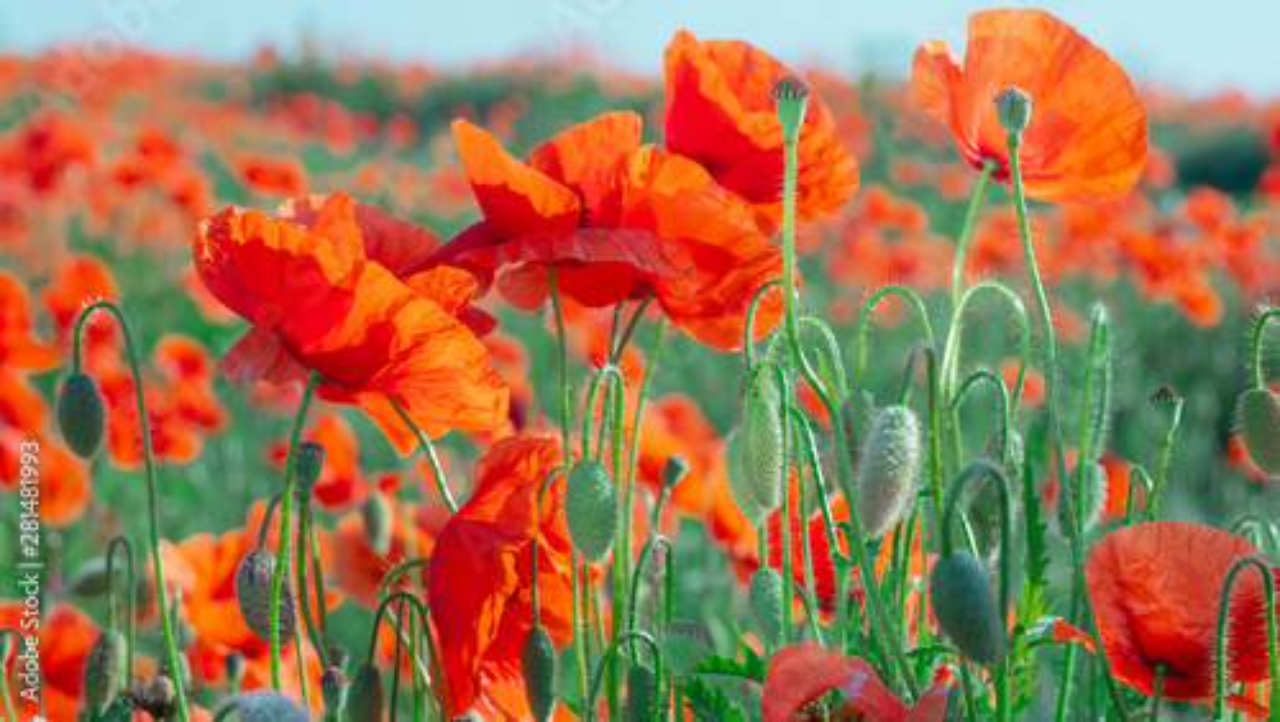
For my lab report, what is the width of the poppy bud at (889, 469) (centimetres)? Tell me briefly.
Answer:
Best guess: 1.1 centimetres.
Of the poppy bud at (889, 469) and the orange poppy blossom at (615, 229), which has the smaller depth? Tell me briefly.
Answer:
The poppy bud is closer.
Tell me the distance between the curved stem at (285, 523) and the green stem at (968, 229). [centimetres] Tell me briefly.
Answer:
15.2 centimetres
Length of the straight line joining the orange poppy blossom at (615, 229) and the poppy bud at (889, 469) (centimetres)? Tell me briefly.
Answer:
It comes to 10.0 centimetres.
